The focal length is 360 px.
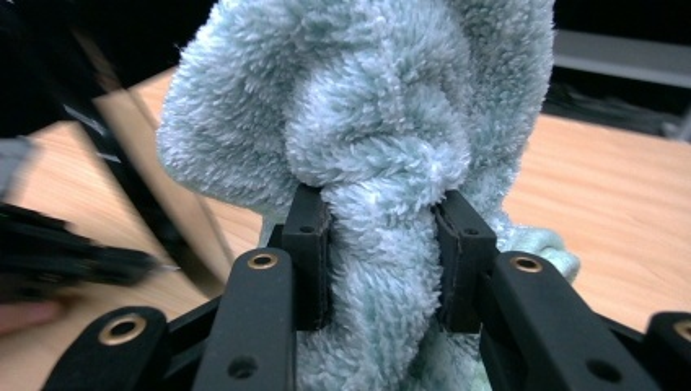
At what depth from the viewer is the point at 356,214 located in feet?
0.28

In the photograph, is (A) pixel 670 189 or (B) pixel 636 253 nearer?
(B) pixel 636 253

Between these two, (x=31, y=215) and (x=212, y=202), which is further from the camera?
(x=212, y=202)

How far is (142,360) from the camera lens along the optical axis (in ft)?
0.17

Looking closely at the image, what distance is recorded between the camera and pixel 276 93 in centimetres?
8.8

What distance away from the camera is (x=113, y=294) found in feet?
0.92

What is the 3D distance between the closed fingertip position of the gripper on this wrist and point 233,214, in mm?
260

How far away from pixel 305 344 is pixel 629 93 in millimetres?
2153

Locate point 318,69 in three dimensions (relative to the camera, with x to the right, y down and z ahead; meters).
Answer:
(-0.006, -0.030, 0.085)

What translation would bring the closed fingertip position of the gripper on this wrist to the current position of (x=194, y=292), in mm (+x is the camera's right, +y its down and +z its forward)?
(-128, 71, 169)

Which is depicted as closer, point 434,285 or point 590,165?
point 434,285

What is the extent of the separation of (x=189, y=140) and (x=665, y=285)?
35.7 centimetres

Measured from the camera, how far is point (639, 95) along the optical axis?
1646 millimetres

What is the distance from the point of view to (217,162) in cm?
9.3

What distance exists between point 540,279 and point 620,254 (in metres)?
0.31

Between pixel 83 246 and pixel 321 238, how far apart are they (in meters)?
0.27

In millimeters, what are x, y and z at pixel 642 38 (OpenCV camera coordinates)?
(1159, -611, 1368)

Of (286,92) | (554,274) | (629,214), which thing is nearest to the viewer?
(554,274)

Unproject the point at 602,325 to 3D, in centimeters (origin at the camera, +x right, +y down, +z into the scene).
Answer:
(4.0, 2.0, 5.4)

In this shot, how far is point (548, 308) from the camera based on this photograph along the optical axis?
0.191ft

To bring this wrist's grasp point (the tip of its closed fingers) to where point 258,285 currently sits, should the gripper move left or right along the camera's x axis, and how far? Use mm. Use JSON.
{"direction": "left", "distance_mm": 24}

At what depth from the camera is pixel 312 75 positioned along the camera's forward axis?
8.5cm

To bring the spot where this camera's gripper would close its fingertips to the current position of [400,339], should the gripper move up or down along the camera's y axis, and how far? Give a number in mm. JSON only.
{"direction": "down", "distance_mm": 27}

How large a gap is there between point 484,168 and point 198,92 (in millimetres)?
88

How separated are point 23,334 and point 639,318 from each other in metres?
0.45

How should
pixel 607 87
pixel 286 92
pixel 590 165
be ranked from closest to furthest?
pixel 286 92, pixel 590 165, pixel 607 87

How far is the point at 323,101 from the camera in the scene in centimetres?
8.3
